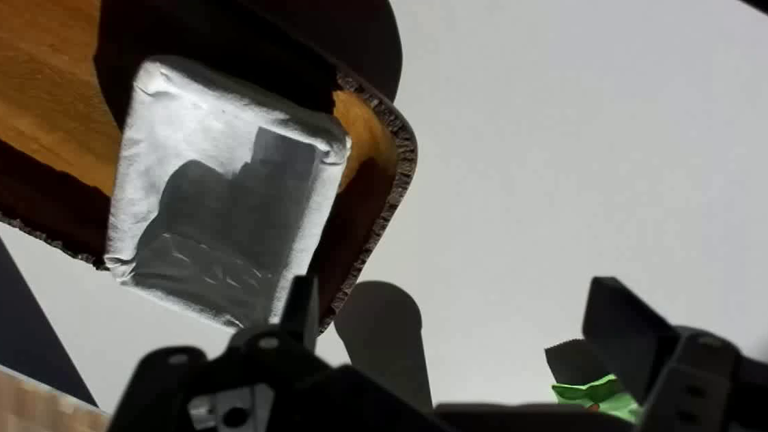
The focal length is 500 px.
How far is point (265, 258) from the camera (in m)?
0.44
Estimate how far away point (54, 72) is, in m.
0.42
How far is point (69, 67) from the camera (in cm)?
41.9
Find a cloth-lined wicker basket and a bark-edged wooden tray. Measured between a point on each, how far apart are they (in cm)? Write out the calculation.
Cloth-lined wicker basket: at (226, 194), depth ≈ 42.9 cm
Bark-edged wooden tray: at (17, 89), depth ≈ 43.4 cm
Gap across the image ≈ 20.4 cm
Depth gap = 43.4 - 42.9 = 0.5 cm
Distance = √(gap across the image² + depth gap²) = √(20.4² + 0.5²) = 20.4 cm
